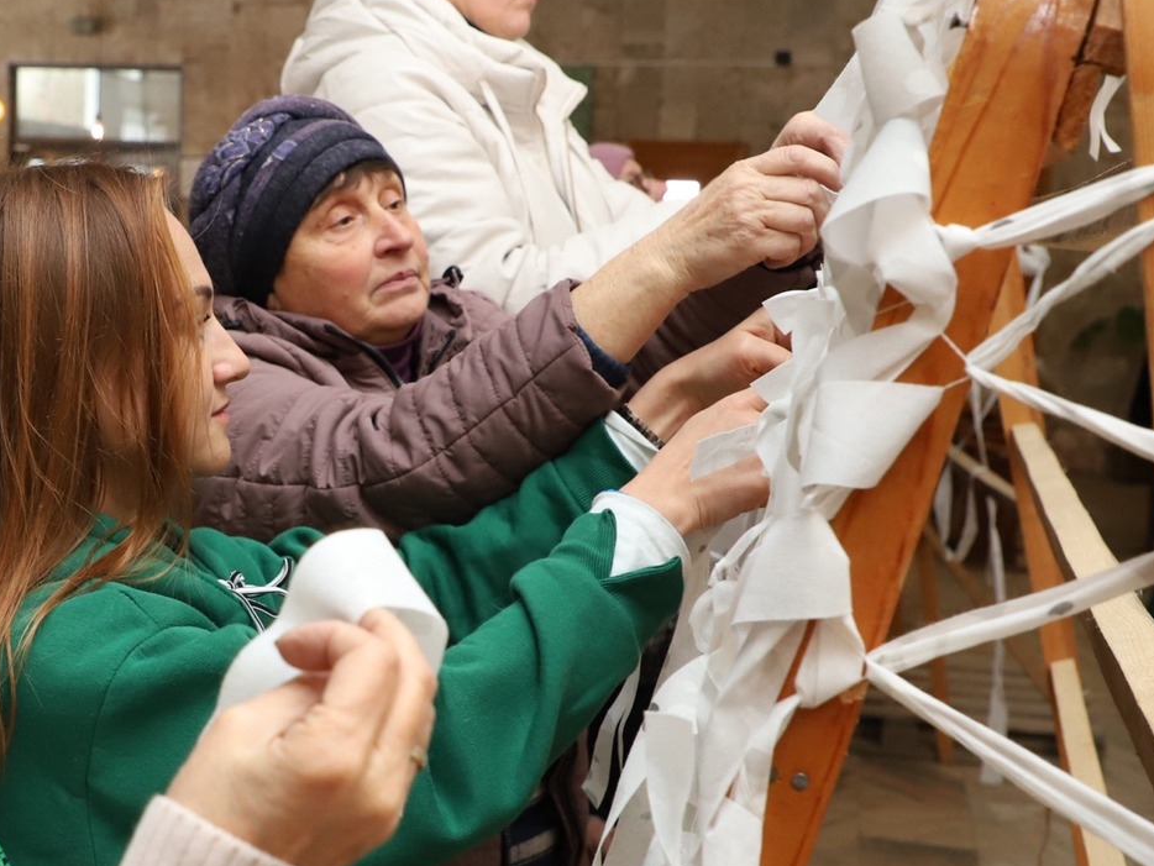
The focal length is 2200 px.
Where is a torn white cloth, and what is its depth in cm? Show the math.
Pixel: (336, 597)
Opposite edges: (219, 682), (407, 568)
Span in the image = √((407 − 219)² + (682 − 568)²) = 220 px
Real span ≈ 10.7 cm
Depth = focal length × real span / span in the image = 2200 × 10.7 / 220 = 107.0 cm
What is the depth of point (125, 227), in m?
1.49
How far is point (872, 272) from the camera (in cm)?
118.4
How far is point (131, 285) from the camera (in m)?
1.48
